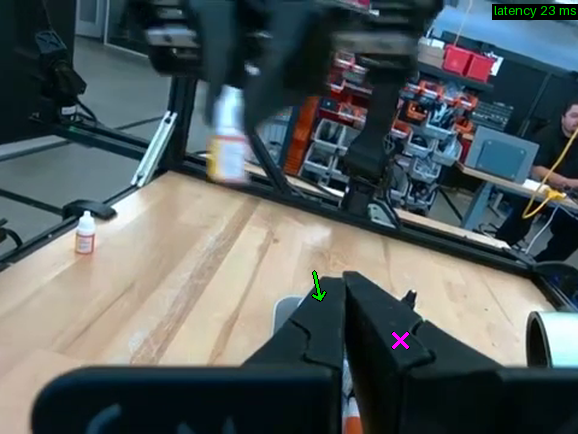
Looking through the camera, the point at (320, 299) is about 3 in away.
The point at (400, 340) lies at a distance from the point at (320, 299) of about 1 in.
